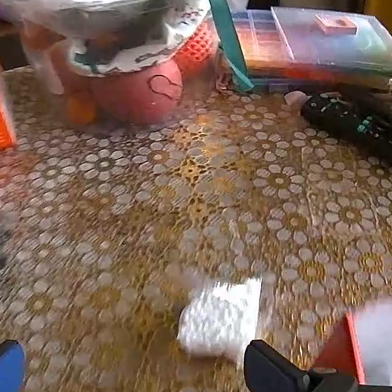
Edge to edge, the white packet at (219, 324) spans 0.048 meters.
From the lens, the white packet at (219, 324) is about 0.253 meters away.
